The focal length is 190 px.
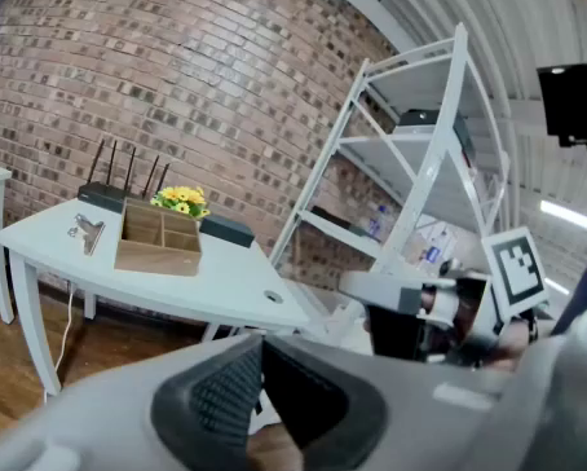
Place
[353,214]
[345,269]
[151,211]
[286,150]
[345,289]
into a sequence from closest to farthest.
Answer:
1. [345,289]
2. [151,211]
3. [286,150]
4. [353,214]
5. [345,269]

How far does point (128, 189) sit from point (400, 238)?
103.8 centimetres

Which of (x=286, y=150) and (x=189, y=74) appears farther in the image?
(x=286, y=150)

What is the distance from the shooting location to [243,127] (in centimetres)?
79.9

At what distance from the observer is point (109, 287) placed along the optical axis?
0.268 metres

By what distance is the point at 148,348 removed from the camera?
830mm

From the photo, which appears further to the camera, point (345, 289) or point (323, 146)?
point (323, 146)

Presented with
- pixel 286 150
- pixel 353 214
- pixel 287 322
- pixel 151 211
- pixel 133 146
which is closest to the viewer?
pixel 151 211

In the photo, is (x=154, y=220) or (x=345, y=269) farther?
(x=345, y=269)

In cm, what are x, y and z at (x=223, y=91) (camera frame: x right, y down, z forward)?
(-27.8, -63.6, 70.2)

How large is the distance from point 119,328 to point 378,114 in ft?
6.635

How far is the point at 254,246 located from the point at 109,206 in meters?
0.630

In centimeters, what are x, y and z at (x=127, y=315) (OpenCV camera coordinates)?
(-103.9, 52.3, 91.1)

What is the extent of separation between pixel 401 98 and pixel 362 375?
1.303 m

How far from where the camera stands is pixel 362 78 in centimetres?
89.7

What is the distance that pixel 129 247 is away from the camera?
0.300 m

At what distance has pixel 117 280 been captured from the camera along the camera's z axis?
0.912 feet

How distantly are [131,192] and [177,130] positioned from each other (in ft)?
1.137

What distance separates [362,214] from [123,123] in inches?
54.49

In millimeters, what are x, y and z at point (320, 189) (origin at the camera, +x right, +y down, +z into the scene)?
(149, -251, 1077)

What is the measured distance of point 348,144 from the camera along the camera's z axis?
3.063ft

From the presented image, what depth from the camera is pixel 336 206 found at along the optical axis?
45.83 inches

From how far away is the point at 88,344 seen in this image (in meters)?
0.589
